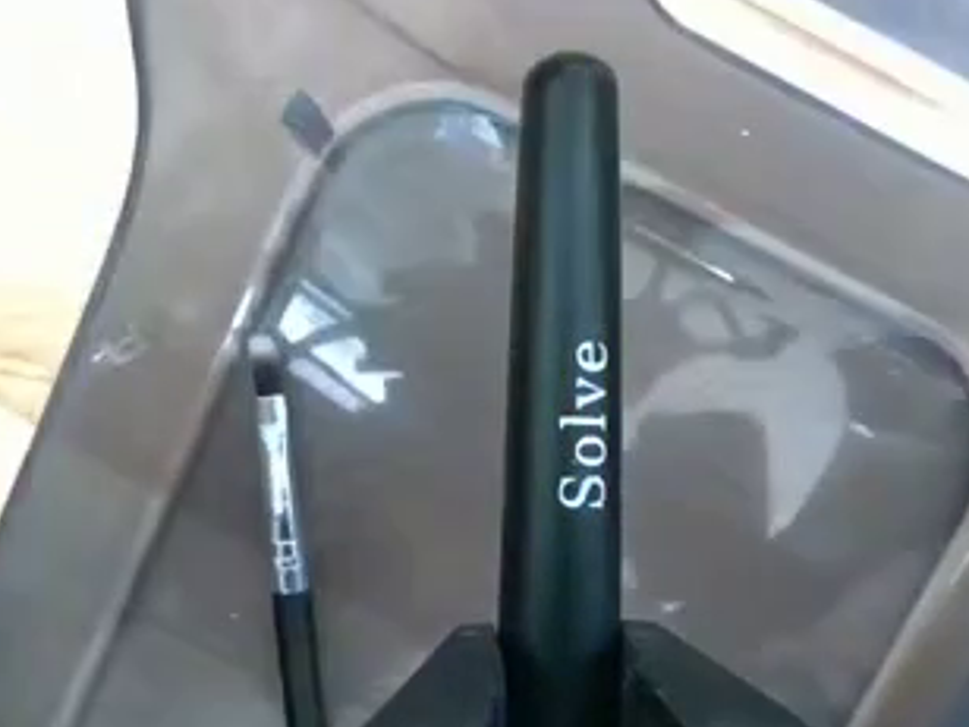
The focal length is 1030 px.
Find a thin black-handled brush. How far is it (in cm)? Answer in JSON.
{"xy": [558, 546], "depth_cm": 9.6}
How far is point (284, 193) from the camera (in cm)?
15.6
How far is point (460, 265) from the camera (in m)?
0.160
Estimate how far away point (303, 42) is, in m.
0.151
